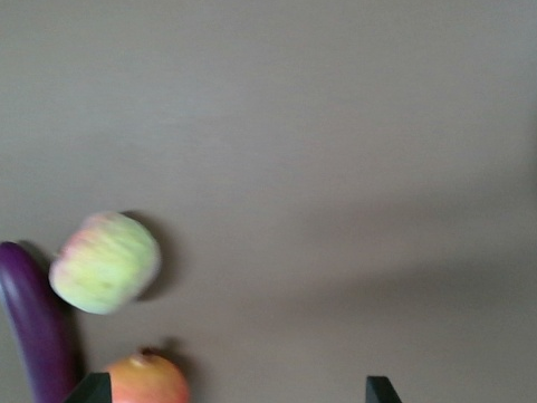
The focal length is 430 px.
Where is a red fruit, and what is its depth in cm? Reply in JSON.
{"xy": [150, 387], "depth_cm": 34.1}
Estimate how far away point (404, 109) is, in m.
0.335
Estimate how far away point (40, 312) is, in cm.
36.6
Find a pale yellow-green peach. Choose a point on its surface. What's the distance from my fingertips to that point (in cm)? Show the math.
Where the fingertips would meet: at (242, 384), depth ≈ 16.4 cm
Pale yellow-green peach: at (107, 261), depth ≈ 31.4 cm
Ahead = object depth − fingertip depth = 31.4 − 16.4 = 15.0 cm
Right of the fingertips ≈ -10.8 cm
Down from the fingertips ≈ -3.5 cm
Straight-line distance = √(ahead² + right² + down²) = √(15.0² + (-10.8)² + (-3.5)²) = 18.8 cm
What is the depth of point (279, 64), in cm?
33.9
